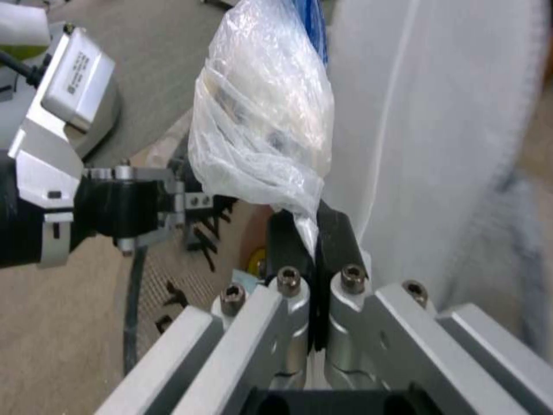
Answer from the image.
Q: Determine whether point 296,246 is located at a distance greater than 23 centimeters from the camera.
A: no
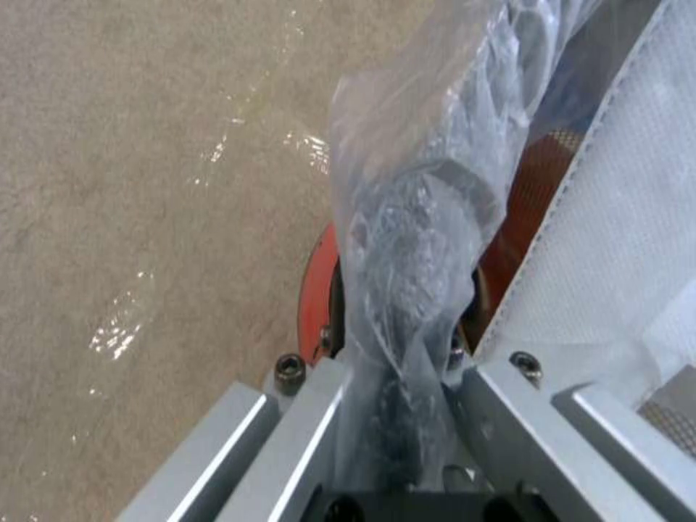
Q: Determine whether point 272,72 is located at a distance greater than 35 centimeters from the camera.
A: yes
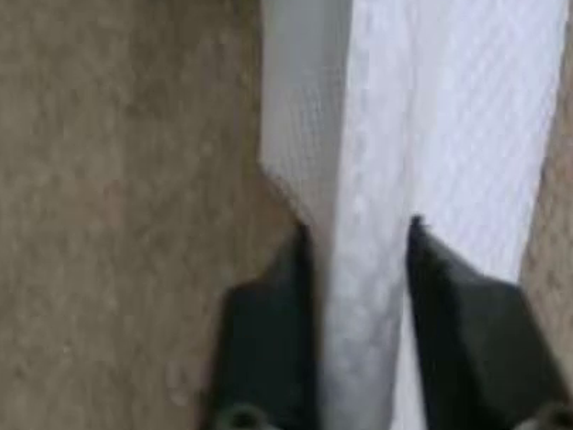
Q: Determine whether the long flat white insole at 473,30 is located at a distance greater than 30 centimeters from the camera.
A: no
